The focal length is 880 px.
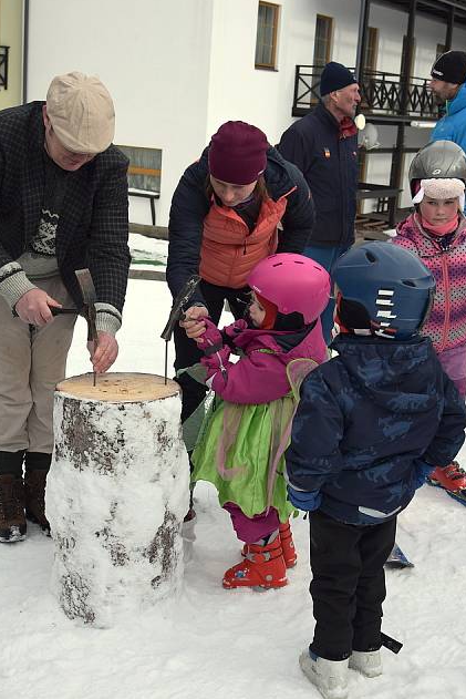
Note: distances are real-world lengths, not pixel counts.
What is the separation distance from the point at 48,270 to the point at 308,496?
57.6 inches

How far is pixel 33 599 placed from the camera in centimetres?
303

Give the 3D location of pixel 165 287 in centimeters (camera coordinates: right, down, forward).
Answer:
(-67, -61, 875)

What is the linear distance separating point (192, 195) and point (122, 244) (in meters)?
0.33

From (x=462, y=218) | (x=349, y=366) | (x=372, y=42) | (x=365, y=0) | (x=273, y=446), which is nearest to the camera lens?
(x=349, y=366)

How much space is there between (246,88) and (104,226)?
41.1 ft

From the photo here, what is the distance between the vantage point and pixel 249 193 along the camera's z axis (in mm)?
3248

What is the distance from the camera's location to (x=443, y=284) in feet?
12.2

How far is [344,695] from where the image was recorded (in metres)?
2.58

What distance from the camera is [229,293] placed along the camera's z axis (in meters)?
3.59

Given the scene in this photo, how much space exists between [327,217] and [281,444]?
8.16 ft

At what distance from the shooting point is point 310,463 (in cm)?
240

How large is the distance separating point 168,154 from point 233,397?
12.7 m

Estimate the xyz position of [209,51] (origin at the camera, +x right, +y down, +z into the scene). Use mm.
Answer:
(-373, -4779, 14174)

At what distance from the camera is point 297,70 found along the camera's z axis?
1603 centimetres

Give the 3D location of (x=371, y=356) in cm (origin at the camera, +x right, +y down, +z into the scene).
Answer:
(38, 2, 243)

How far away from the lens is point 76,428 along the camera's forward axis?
2829 mm

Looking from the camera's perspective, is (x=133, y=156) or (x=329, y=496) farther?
(x=133, y=156)

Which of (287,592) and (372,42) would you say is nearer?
(287,592)

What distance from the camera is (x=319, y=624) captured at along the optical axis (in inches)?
103

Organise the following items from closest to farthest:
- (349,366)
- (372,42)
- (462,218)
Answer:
(349,366) < (462,218) < (372,42)

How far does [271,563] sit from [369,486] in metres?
0.84

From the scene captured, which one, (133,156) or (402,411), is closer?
(402,411)
